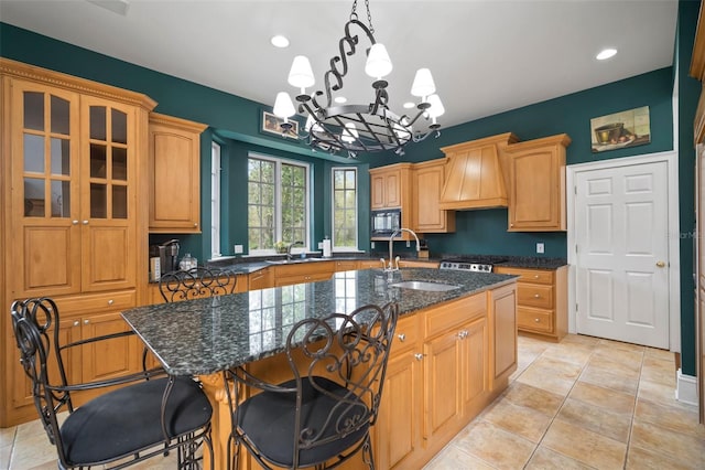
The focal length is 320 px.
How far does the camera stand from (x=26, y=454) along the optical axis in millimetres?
1862

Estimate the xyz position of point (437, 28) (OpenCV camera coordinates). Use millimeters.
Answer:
(705, -1705, 2605)

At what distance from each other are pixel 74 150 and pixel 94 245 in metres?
0.71

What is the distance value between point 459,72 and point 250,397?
353 cm

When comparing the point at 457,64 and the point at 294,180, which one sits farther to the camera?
the point at 294,180

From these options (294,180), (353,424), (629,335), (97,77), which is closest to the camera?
(353,424)

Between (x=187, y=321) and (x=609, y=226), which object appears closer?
(x=187, y=321)

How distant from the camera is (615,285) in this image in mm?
3658

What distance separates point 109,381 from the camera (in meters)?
1.08

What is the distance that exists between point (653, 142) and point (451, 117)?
2345 millimetres

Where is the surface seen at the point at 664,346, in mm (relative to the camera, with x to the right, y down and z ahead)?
(3311, 1185, 3346)

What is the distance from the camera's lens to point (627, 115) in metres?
3.60

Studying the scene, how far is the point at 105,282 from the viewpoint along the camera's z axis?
7.96 ft

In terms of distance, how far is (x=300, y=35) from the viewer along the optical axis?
268 cm

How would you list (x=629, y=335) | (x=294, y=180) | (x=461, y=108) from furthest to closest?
(x=294, y=180) > (x=461, y=108) > (x=629, y=335)

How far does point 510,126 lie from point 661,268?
2460 millimetres

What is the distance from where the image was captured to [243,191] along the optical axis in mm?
4445

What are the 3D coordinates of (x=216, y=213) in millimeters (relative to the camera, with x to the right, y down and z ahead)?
(-1832, -289, 4250)

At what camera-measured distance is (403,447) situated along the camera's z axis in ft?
5.12

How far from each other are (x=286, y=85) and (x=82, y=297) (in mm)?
2769

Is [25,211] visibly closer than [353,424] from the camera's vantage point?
No

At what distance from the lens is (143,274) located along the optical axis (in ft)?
8.57

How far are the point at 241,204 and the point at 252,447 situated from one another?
375 cm
